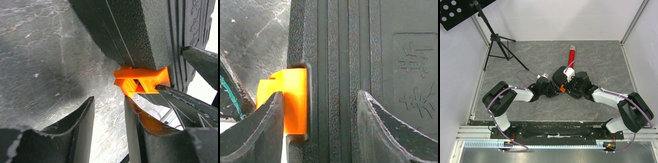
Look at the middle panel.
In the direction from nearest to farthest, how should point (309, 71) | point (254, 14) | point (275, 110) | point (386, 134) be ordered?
point (386, 134)
point (275, 110)
point (309, 71)
point (254, 14)

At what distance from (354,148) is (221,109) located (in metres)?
0.081

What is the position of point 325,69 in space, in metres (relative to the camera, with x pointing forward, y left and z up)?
(0.155, 0.002, 0.007)

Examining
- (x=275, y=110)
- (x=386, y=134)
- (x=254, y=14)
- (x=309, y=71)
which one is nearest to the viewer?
(x=386, y=134)

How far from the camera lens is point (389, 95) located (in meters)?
0.157

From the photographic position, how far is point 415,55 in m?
0.160

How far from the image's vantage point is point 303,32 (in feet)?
0.505

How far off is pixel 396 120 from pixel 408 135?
0.047ft

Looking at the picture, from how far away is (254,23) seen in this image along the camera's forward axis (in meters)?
0.218

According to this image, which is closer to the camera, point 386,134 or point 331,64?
point 386,134

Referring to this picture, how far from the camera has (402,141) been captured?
8.3 centimetres

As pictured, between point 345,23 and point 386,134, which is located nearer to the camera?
point 386,134

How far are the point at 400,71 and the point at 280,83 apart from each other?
70 millimetres

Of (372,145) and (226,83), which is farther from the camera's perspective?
(226,83)

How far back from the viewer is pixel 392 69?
0.159m

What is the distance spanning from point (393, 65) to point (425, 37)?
2.6 cm

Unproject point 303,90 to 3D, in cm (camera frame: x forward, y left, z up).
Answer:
(15.3, 1.4, -0.5)

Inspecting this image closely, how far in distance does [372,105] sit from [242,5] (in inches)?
5.96

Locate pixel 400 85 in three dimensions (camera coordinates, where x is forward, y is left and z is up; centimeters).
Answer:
(15.8, -4.1, -0.2)

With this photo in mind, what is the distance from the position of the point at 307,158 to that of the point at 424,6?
111 mm

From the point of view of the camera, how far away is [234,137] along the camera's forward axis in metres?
0.086

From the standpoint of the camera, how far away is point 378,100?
0.156 m

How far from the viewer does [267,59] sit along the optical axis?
217mm
